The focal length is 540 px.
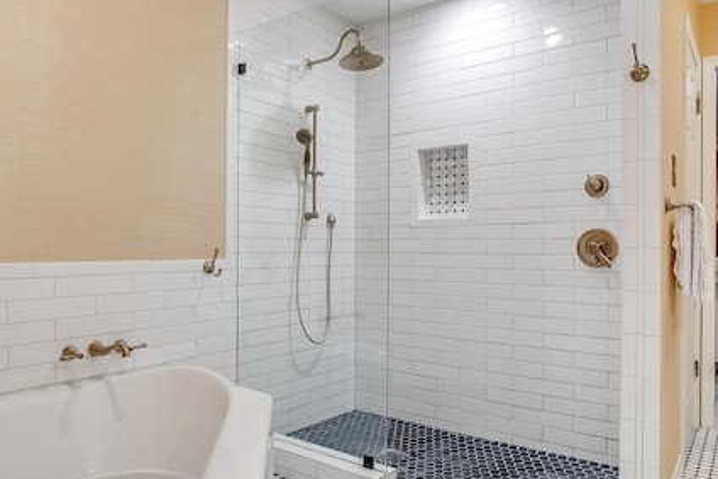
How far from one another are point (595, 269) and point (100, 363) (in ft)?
7.64

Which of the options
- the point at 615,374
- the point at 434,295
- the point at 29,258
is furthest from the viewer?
the point at 434,295

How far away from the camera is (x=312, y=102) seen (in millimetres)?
2809

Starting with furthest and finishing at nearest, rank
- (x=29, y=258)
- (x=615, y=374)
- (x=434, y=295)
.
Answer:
(x=434, y=295) → (x=615, y=374) → (x=29, y=258)

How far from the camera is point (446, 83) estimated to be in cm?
323

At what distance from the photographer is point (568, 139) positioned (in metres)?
2.81

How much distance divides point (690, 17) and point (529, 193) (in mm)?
1256

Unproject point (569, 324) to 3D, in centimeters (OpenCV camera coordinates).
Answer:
(110, 44, 279)

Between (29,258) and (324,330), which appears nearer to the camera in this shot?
(29,258)

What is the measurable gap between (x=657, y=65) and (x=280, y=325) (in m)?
2.03

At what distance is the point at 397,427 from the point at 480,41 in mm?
2332

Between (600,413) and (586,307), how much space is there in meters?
0.54

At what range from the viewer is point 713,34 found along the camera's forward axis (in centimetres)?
328

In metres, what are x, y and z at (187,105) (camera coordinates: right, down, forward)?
(-0.79, -0.62, 2.52)

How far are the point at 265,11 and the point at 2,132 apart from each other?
4.99ft

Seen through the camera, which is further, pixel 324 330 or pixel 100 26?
pixel 324 330

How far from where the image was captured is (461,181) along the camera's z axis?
3.22 m

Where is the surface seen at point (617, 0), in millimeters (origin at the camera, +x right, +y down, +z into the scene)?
(1283, -1183, 2683)

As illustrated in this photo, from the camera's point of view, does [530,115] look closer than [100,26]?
No

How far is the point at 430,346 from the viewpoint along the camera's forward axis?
3.26 meters

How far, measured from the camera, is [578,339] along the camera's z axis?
2.77 m

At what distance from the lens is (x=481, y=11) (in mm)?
3097

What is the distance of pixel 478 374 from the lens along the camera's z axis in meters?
3.09
